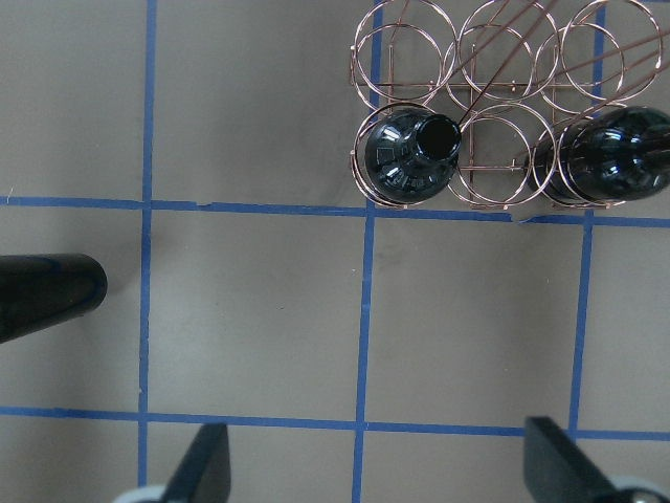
What depth would a depth sensor at the camera report for the spot at pixel (492,380), in centimeters?
=> I'd say 54.0 centimetres.
What is the direct line distance between the spot at pixel (505,69) and the spot at pixel (233,117), in centimeters?
=> My estimate is 29.6 centimetres.
is the camera less than 100 centimetres away from the spot at pixel (233,117)
(Y/N)
=> Y
What is the depth value of the spot at pixel (619,397), in centimeters?
=> 53.9 centimetres, roughly.
From where this photo was taken, how far away is the spot at pixel (170,227), in centimeters?
=> 53.3 centimetres.
Say the depth of the spot at pixel (566,342). Answer in centimeters.
=> 53.6 centimetres.
I'd like the distance from the camera to the spot at pixel (104,203). Answer in centimeters.
=> Around 53.2 centimetres.
